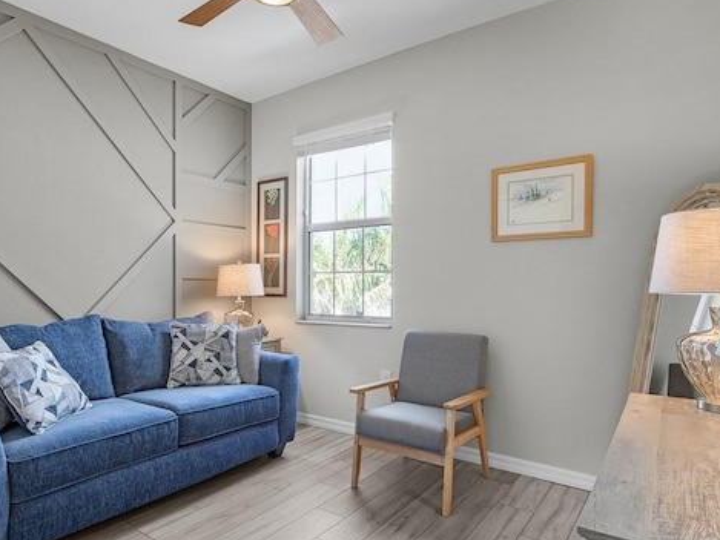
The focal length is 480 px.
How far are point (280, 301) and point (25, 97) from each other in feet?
7.74

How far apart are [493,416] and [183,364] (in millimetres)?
2031

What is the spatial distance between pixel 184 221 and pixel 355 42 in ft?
6.14

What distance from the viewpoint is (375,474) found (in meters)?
2.93

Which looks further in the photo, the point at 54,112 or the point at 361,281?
the point at 361,281

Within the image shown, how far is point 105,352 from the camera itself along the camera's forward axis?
2790 millimetres

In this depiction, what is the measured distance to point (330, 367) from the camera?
12.7 ft

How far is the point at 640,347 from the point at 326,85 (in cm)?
289

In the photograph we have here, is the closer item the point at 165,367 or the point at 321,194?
the point at 165,367

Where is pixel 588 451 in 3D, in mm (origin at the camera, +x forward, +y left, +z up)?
(2852, -1291, -1041)

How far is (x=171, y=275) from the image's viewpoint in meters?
3.67

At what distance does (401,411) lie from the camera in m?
2.77

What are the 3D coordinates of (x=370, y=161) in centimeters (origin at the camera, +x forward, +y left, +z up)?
(381, -7, 85)

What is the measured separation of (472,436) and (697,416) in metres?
1.34

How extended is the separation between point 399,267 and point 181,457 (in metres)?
1.93

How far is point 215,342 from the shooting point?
10.3 ft

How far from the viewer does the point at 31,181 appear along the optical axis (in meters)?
2.83

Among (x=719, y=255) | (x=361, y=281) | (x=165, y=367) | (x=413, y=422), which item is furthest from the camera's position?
(x=361, y=281)

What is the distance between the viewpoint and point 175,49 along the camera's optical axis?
337 centimetres

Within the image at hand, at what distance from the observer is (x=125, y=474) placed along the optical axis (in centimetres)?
220

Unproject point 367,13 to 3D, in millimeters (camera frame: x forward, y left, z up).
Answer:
(3050, -36, 1601)

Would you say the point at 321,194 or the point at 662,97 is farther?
the point at 321,194

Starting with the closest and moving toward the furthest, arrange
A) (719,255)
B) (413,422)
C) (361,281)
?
(719,255) → (413,422) → (361,281)
